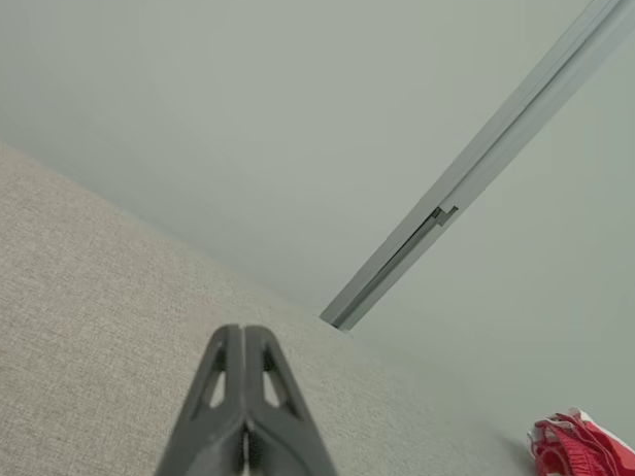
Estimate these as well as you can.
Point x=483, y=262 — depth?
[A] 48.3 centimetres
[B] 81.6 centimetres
B
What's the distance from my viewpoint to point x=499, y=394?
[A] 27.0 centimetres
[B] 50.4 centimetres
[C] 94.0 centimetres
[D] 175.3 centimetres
C
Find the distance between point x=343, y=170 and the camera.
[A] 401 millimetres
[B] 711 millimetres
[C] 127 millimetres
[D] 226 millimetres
B
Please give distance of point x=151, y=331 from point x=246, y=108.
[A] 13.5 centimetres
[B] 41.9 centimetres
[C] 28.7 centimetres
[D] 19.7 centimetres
B
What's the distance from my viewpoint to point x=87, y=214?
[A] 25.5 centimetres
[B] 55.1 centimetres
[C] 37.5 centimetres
C
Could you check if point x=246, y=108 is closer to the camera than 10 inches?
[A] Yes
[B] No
B
